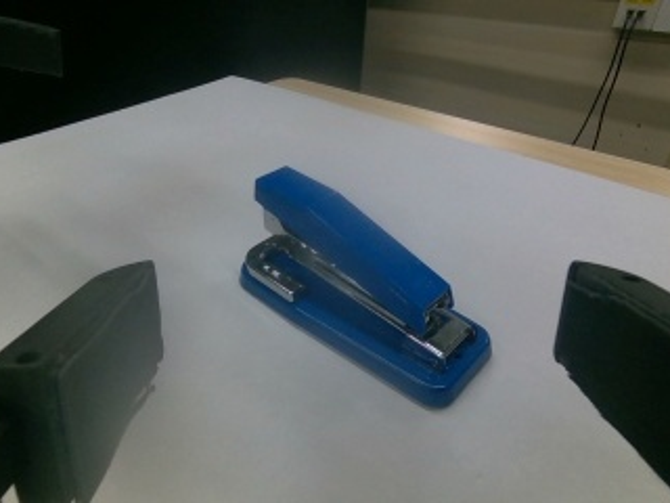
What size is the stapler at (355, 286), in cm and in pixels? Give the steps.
True size ≈ 12.8 cm
Opposite edges: (267, 224), (476, 370)
Size in the image = sqrt((476 - 267)^2 + (370 - 224)^2) = 255 px
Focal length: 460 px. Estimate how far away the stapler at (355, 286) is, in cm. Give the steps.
Depth = focal length * true size / size in the image = 460 * 12.8 / 255 = 23.1 cm
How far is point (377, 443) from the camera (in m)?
0.177
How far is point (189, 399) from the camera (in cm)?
19.7
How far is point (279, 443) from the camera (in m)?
0.178
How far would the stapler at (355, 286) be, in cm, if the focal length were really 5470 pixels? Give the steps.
Depth = focal length * true size / size in the image = 5470 * 12.8 / 255 = 274.6 cm
